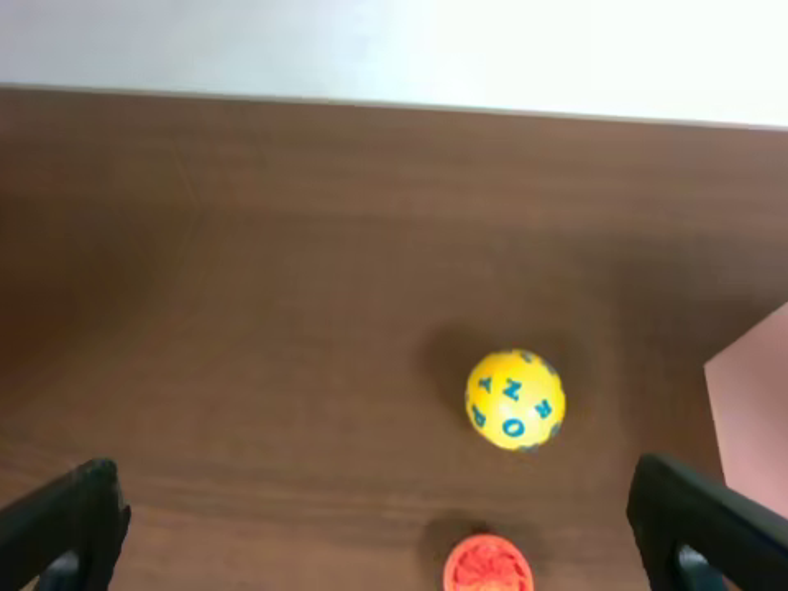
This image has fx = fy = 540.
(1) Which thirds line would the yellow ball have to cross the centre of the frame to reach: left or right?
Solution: left
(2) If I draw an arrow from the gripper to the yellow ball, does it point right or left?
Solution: right
